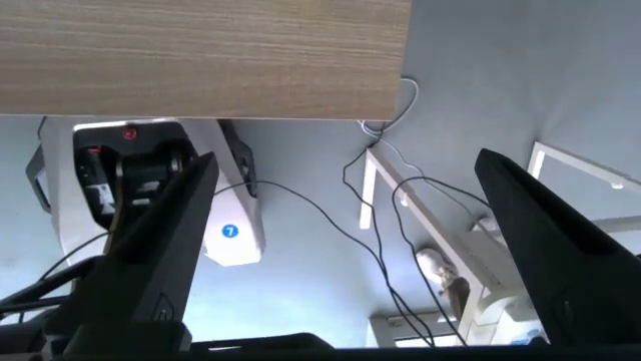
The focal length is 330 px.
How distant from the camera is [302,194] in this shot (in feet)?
4.074

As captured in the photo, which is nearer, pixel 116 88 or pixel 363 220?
pixel 116 88

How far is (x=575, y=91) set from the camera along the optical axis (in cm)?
120.9

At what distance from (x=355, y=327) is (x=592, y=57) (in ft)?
4.716

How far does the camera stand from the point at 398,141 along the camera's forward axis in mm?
1204

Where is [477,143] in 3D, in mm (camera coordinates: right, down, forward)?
(596, -136, 1244)

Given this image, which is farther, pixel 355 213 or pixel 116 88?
pixel 355 213

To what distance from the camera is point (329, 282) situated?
1.410 meters

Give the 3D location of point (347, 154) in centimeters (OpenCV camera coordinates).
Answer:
(9.7, -9.0, 120.5)

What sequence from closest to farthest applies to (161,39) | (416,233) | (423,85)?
(161,39) < (423,85) < (416,233)

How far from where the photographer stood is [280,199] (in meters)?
1.238

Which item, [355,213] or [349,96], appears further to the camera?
[355,213]

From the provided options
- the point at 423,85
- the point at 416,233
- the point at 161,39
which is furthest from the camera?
the point at 416,233

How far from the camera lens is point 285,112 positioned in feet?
1.200

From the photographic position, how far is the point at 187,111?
35.1cm

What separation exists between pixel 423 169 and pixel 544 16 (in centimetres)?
64.5

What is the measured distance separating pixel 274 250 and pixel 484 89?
990mm

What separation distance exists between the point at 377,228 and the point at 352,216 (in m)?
0.120

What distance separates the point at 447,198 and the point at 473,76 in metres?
0.472

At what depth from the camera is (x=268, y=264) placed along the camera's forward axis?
4.379 feet

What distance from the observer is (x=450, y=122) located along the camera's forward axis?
1200 millimetres

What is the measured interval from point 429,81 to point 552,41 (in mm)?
448

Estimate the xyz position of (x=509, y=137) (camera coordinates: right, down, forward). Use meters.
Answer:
(0.723, -0.160, 1.249)
